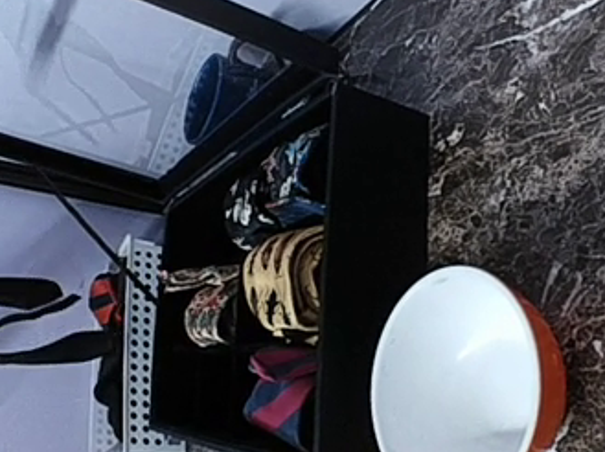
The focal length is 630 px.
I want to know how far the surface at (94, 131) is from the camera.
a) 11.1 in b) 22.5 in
b) 22.5 in
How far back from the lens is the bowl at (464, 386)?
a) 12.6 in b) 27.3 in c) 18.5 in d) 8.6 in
a) 12.6 in
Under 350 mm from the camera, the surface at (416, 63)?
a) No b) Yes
a) No
